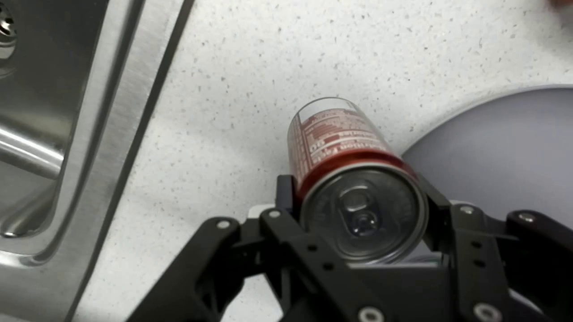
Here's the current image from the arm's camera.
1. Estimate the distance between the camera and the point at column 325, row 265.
Roughly 0.086 meters from the viewpoint.
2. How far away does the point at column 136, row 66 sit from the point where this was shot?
About 0.234 meters.
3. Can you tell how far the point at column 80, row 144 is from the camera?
I'd estimate 0.266 meters.
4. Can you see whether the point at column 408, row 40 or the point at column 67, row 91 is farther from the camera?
That would be the point at column 67, row 91.
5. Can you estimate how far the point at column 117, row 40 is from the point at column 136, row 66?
Somewhere around 0.021 meters.
